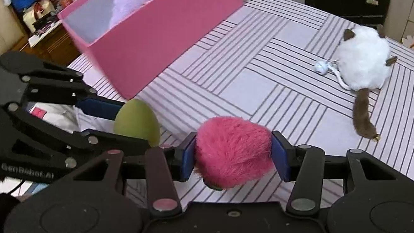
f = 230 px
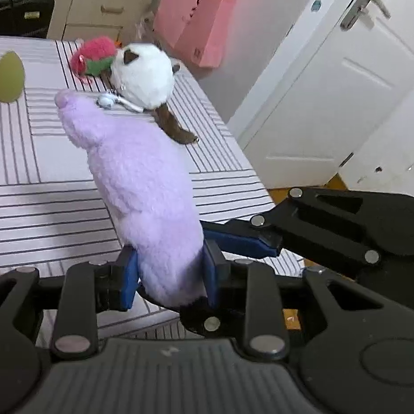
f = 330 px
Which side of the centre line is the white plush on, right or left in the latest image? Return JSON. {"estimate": "left"}
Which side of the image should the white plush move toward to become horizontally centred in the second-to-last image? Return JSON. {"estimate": "left"}
